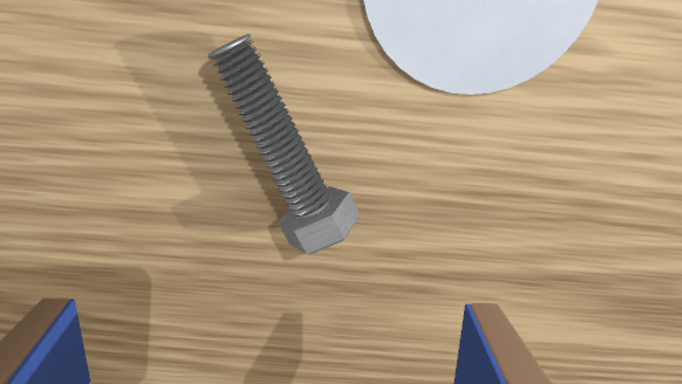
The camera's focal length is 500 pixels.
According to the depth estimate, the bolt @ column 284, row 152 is eight inches from the camera.
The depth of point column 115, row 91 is nine inches.
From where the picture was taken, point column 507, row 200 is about ten inches away.
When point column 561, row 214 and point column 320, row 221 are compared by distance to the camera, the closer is point column 320, row 221.
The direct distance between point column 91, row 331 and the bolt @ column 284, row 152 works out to six inches.
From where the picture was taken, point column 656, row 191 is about ten inches away.
